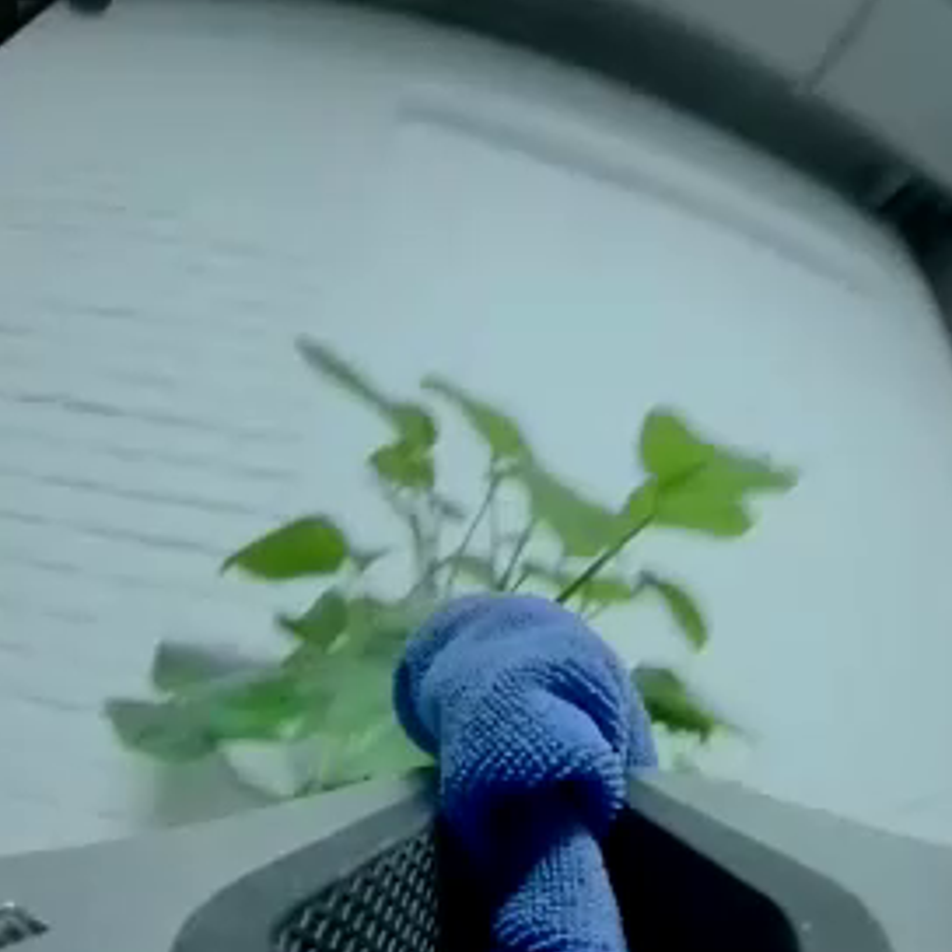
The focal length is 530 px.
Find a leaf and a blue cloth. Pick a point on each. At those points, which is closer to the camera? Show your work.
Leaf: at (309, 547), depth ~ 50.1 cm
Blue cloth: at (526, 708), depth ~ 8.5 cm
Comparison: 8.5 < 50.1
Answer: blue cloth
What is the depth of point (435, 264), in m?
1.075
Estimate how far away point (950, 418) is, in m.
1.685
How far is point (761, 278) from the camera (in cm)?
150.6
